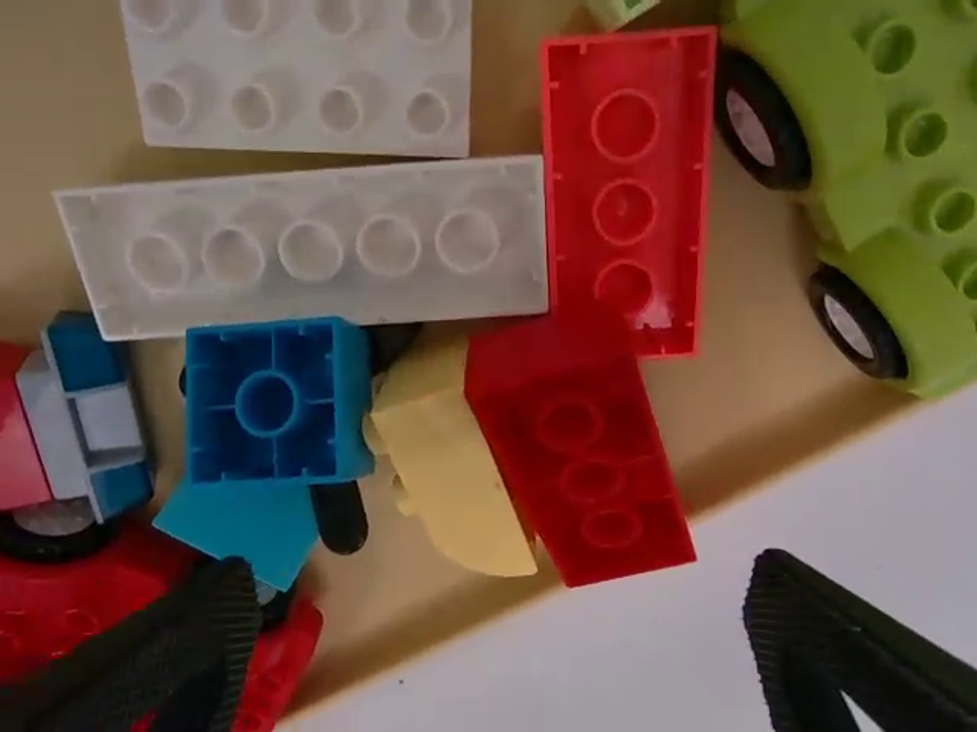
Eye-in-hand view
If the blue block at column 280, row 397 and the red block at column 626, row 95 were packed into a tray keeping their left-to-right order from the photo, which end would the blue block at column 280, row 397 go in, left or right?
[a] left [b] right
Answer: a
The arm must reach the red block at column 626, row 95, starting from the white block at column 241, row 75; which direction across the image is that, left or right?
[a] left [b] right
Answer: b
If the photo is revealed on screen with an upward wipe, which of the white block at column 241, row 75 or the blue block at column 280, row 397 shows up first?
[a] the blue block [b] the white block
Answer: a
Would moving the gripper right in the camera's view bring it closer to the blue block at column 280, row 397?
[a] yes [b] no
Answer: b
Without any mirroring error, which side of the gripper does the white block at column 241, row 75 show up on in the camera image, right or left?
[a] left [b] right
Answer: a
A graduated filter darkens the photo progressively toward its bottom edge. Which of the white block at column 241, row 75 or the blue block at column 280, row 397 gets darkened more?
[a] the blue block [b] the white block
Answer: a
